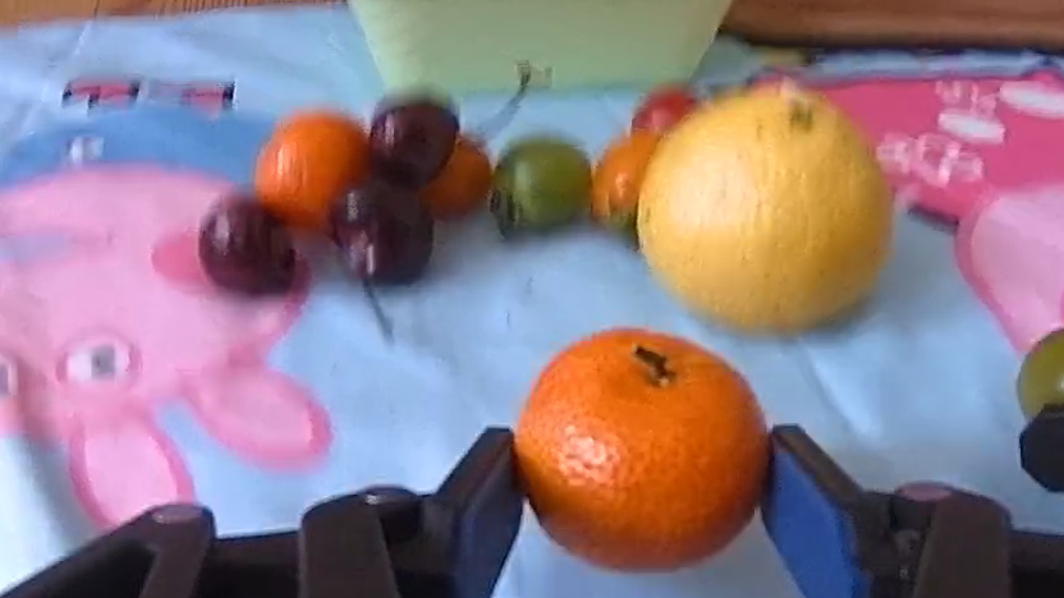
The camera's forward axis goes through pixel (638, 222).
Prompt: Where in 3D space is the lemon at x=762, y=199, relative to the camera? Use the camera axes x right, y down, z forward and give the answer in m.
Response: (0.026, -0.007, 0.228)

